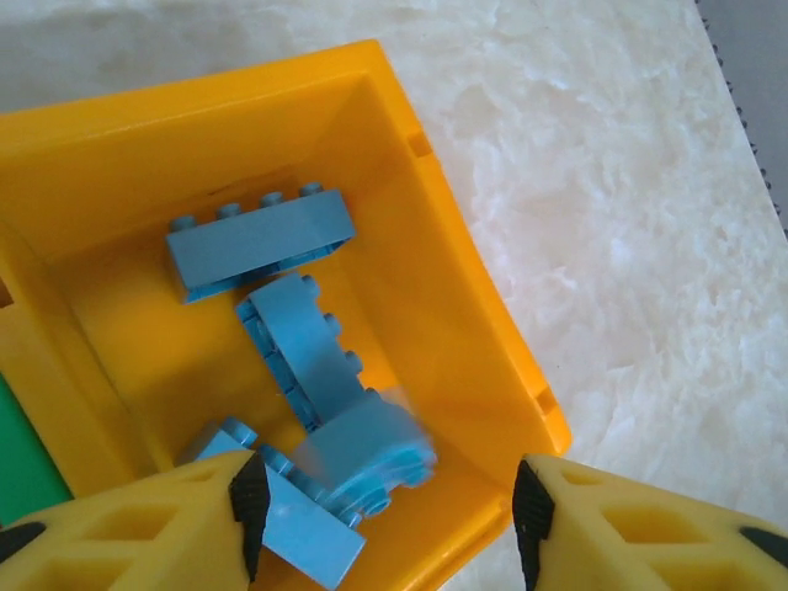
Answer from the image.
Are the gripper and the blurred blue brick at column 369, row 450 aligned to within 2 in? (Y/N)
Y
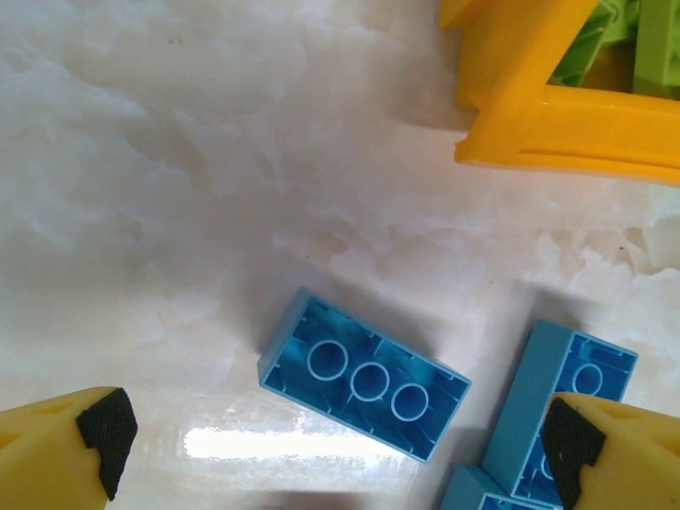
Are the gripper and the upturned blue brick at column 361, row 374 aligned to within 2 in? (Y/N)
Y
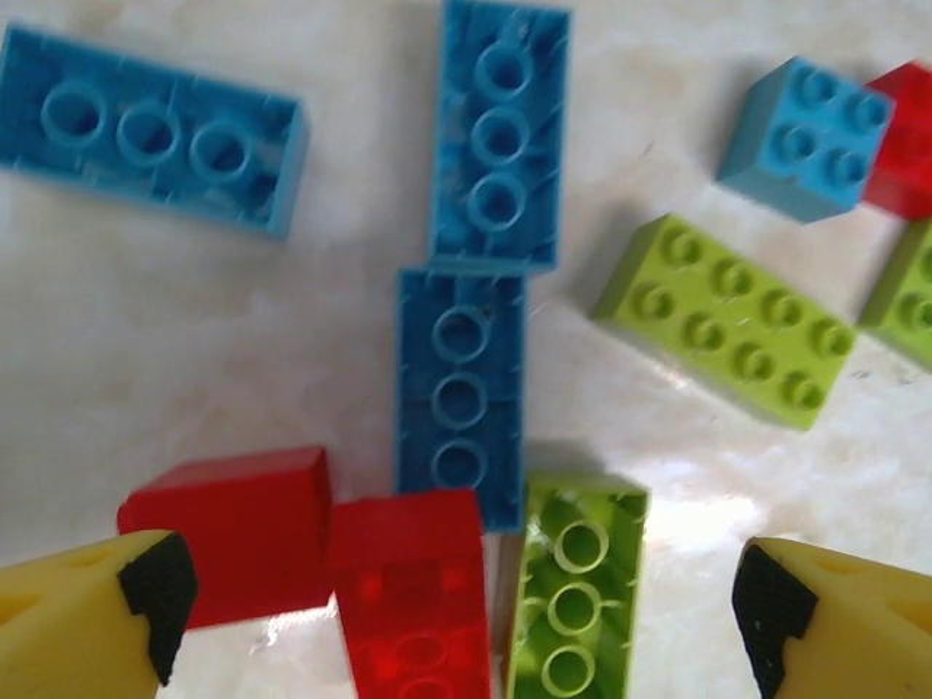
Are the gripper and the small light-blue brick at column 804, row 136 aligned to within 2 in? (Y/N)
N
